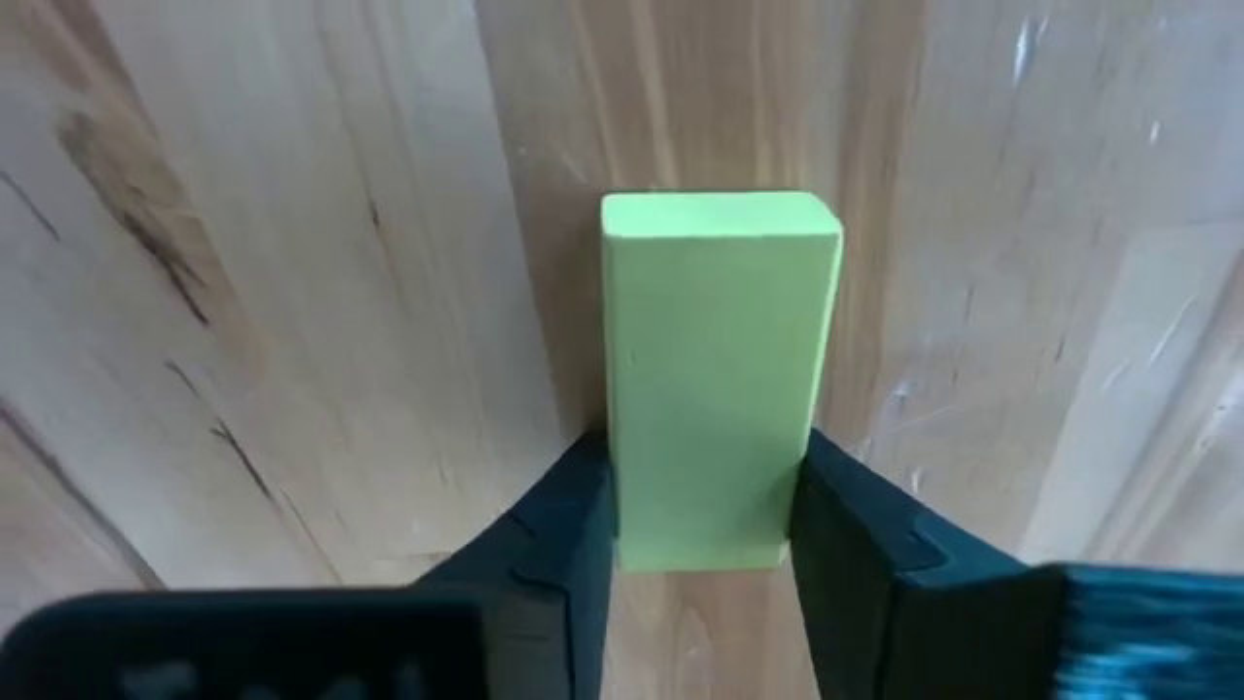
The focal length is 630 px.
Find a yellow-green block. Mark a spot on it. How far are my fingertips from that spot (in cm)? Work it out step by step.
Where the fingertips would meet: pixel (695, 459), depth: about 10.9 cm
Yellow-green block: pixel (724, 259), depth: about 7.6 cm
Ahead = object depth - fingertip depth = 7.6 - 10.9 = -3.3 cm
Right of the fingertips: about 0.0 cm
Down from the fingertips: about -3.0 cm
Total distance = sqrt(ahead^2 + right^2 + down^2) = sqrt((-3.3)^2 + 0.0^2 + (-3.0)^2) = 4.5 cm
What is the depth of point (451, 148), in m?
0.082
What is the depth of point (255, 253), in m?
0.089
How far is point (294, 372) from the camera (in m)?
0.100
